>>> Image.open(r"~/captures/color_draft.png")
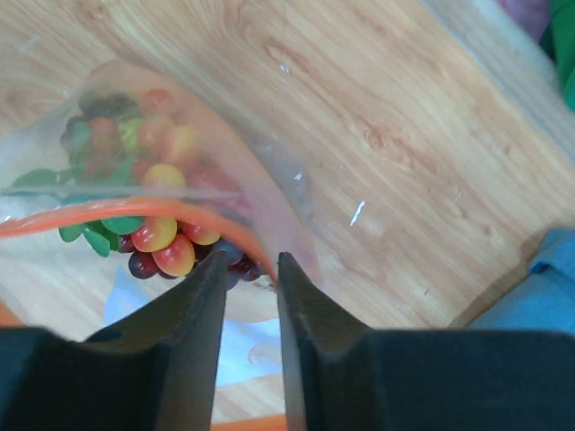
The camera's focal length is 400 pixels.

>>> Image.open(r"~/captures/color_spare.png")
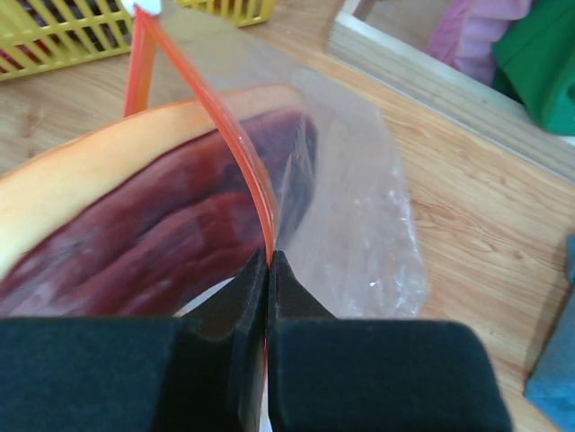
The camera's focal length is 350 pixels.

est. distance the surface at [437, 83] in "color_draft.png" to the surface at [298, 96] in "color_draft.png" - 138 mm.
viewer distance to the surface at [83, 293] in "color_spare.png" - 128 mm.
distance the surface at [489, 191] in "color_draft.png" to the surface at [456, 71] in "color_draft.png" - 124 mm.
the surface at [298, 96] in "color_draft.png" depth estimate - 382 mm.
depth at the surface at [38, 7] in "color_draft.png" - 351 mm.
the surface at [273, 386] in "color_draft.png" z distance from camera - 398 mm.
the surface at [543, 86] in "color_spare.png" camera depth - 293 mm.
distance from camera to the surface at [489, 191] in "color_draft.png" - 409 mm.
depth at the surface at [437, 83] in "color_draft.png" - 396 mm.
